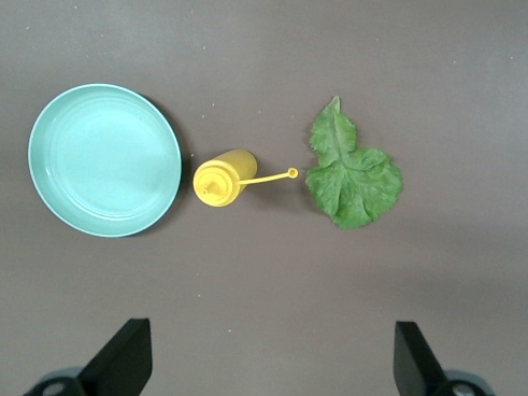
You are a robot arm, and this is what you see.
Which way, right or left, should the mint-green plate at x=103, y=150 be shifted to be centred horizontally in the image? Format: JSON

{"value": "right"}

Left or right: which way does the mint-green plate at x=103, y=150 travel to reach the yellow squeeze bottle in this shot? Format: JSON

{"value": "right"}

Is the mint-green plate at x=103, y=150 under 0.3 metres wide? Format: JSON

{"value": true}

